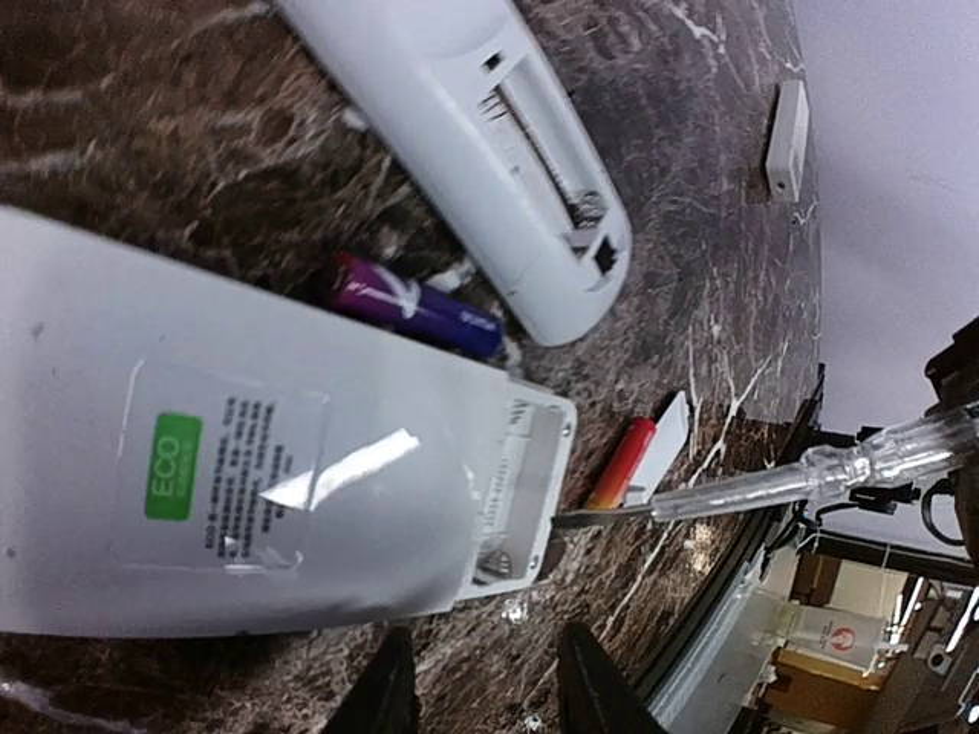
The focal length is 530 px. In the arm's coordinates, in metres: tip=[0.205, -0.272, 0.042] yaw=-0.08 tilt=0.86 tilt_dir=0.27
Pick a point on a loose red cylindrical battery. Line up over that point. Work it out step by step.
Loose red cylindrical battery: pixel (618, 462)
Going straight down, the gripper lands at: (435, 617)
Offset right in the picture ~ 0.094 m
Offset up in the picture ~ 0.009 m
Picture right, in the arm's axes = (cos(yaw), sin(yaw)) = (cos(-0.08), sin(-0.08)) = (0.997, -0.080)
Picture up, in the arm's axes = (-sin(yaw), cos(yaw)) = (0.080, 0.997)
Move = offset right * picture right + offset up * picture up = 0.094 * (0.997, -0.080) + 0.009 * (0.080, 0.997) = (0.094, 0.001) m
New position = tip + move = (0.205, -0.272) + (0.094, 0.001) = (0.299, -0.271) m
Distance to move = sqrt(0.094**2 + 0.001**2) = 0.094 m
Lined up before the move (within 0.02 m)? 0.094 >= 0.02, so no
